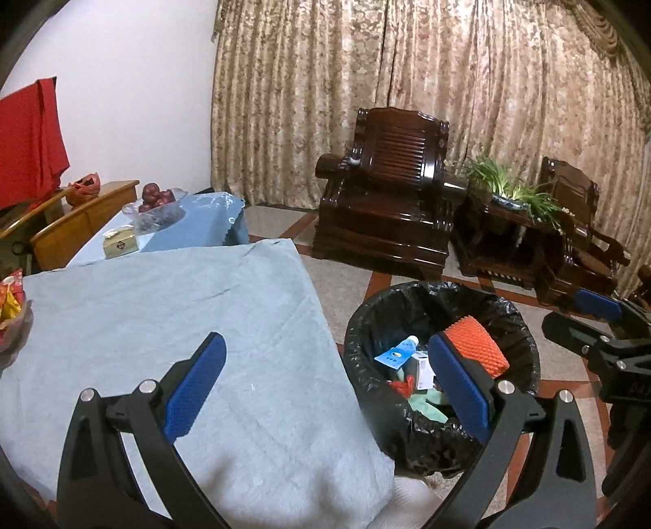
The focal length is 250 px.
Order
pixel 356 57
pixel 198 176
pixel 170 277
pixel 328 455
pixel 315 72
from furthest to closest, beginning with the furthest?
pixel 198 176 → pixel 315 72 → pixel 356 57 → pixel 170 277 → pixel 328 455

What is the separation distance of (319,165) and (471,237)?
1.041 m

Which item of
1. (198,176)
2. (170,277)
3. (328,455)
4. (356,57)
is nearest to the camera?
(328,455)

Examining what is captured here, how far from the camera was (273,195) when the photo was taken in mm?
2331

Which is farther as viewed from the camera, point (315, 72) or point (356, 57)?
point (315, 72)

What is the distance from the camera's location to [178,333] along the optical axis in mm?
365

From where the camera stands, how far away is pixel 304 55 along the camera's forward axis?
1590 mm

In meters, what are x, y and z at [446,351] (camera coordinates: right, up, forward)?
(0.050, -0.035, 0.092)

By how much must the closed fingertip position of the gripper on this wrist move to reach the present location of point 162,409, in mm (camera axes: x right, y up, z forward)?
(-53, -11, -72)

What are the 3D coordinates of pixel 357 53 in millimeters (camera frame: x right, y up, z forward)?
(237, 1713, 1447)

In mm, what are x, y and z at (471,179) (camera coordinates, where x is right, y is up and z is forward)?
(1050, 642, 1530)

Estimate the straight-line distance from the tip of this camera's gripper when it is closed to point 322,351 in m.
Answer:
0.229

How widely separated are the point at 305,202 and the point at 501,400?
92.75 inches

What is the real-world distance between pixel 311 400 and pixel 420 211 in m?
1.347

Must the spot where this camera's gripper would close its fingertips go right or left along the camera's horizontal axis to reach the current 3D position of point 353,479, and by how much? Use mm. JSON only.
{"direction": "right", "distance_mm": 29}

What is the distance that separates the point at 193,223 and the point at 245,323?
0.539 m

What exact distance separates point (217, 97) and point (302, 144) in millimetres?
1101

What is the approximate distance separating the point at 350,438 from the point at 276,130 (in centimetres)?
233.6

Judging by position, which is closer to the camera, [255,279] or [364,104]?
[255,279]

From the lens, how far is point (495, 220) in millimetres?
1259

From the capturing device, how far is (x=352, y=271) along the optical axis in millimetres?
1456

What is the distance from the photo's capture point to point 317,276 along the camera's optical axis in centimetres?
139.1

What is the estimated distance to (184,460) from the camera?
0.194 m

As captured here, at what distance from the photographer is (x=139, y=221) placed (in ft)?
2.178

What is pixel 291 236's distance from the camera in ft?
5.883

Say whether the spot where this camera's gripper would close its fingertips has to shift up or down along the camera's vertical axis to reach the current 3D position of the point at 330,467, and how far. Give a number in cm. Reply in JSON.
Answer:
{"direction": "down", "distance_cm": 18.6}

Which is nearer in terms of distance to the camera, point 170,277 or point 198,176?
point 170,277
